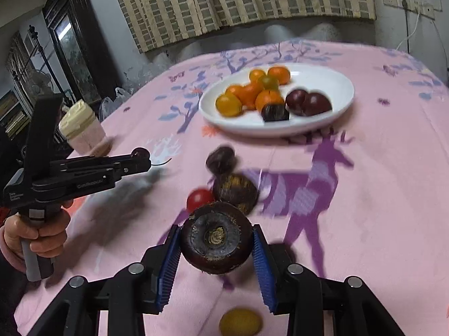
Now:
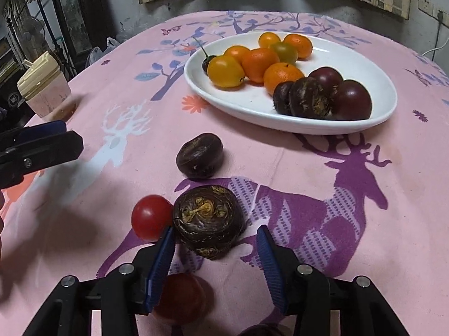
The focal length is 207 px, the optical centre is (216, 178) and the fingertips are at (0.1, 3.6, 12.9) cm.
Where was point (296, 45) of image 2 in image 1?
[277, 75]
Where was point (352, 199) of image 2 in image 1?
[326, 167]
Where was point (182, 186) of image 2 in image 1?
[212, 180]
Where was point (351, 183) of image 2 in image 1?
[324, 158]
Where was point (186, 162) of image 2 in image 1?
[212, 163]
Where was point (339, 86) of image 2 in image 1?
[306, 98]
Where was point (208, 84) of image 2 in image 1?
[218, 115]
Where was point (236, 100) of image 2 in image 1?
[239, 122]
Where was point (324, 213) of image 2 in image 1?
[307, 178]
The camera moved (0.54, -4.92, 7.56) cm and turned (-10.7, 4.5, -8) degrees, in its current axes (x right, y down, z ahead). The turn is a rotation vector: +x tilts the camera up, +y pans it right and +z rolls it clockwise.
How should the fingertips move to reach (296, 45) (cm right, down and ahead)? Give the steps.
In image 1: (277, 75)
Lens distortion: too large to triangulate
Depth ≈ 23.1 cm
Right of the camera ≈ 11.3 cm
Down from the camera ≈ -18.7 cm
From the fingertips = (right, down, depth) - fingertips = (11.3, -18.7, 23.1) - (0.1, 3.6, 12.9) = (11.2, -22.3, 10.2) cm
Is that point where the fingertips would close? no
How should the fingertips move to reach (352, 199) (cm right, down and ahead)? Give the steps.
In image 1: (326, 167)
Lens distortion: too large to triangulate
Depth ≈ 12.5 cm
Right of the camera ≈ 9.8 cm
Down from the camera ≈ 1.5 cm
From the fingertips = (right, down, depth) - fingertips = (9.8, 1.5, 12.5) - (0.1, 3.6, 12.9) = (9.7, -2.1, -0.4) cm
Is that point where the fingertips would close? no
